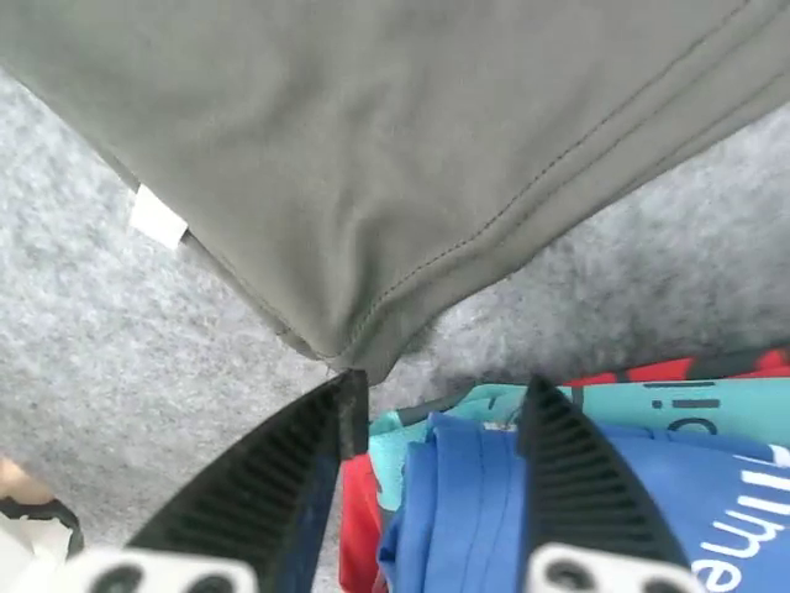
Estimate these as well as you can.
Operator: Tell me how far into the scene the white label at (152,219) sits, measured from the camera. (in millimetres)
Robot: Approx. 177 millimetres.
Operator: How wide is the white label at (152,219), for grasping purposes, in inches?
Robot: Approx. 0.7 inches.
